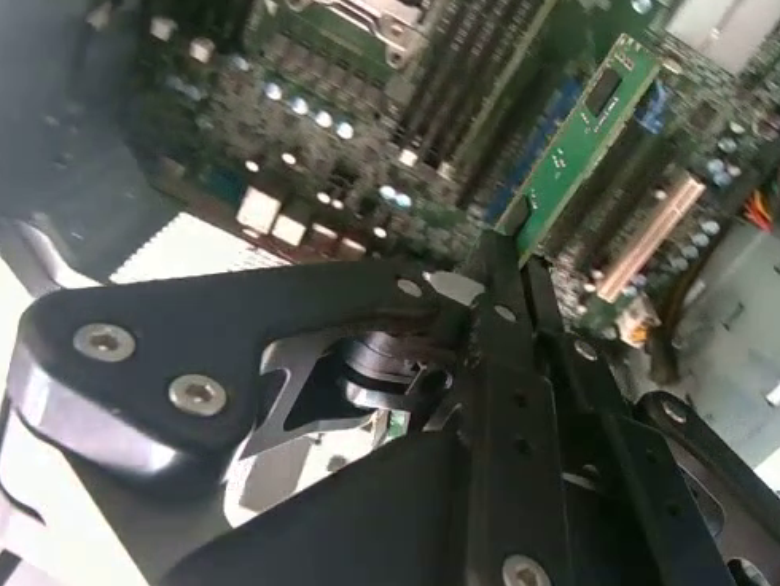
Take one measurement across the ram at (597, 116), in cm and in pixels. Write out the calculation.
Physical size: about 5.7 cm
Endpoints: (517, 237), (644, 47)
Size in the image = sqrt((644 - 517)^2 + (237 - 47)^2) = 229 px
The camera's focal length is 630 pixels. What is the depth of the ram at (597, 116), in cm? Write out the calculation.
Depth = focal length * physical size / size in the image = 630 * 5.7 / 229 = 15.7 cm
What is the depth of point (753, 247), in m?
0.338
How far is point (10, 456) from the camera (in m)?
0.077
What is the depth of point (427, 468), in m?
0.084
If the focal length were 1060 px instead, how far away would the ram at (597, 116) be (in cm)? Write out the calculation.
Depth = focal length * physical size / size in the image = 1060 * 5.7 / 229 = 26.4 cm
